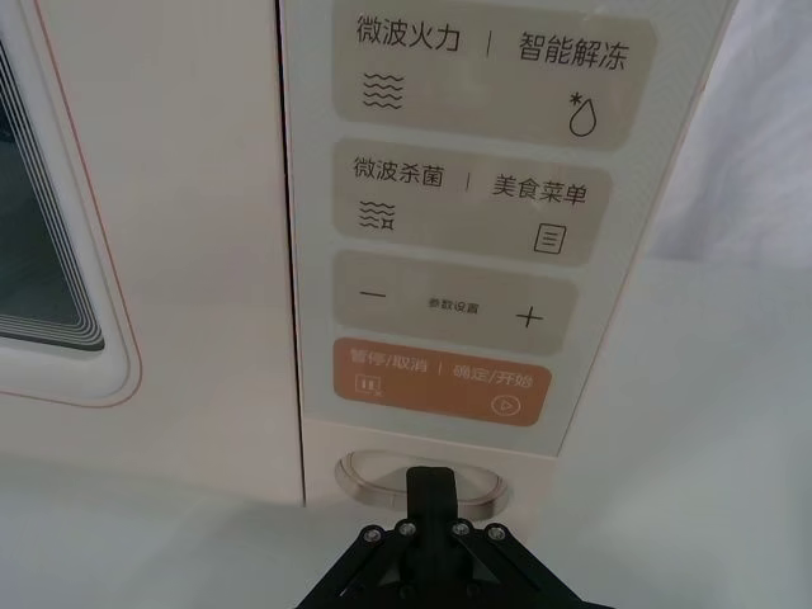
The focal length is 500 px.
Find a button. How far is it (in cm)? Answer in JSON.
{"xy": [387, 294], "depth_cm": 13.1}
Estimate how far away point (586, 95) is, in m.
0.098
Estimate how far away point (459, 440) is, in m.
0.152
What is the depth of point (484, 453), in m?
0.154
